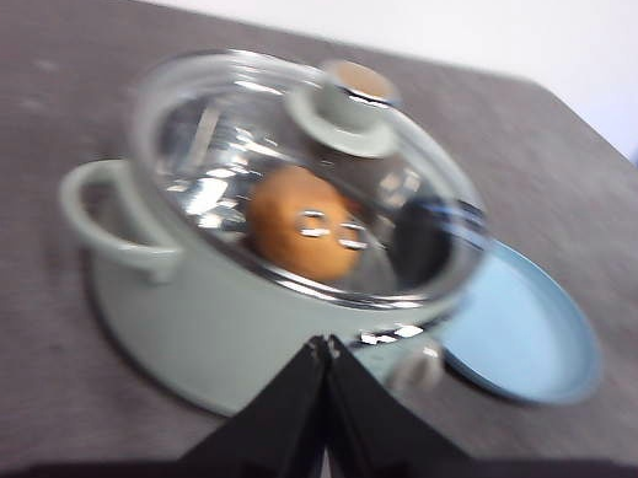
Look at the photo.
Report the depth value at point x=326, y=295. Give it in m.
0.269
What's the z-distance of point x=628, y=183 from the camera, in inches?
36.8
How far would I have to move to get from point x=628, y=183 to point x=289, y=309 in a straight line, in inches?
33.9
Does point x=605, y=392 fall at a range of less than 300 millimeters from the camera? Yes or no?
No
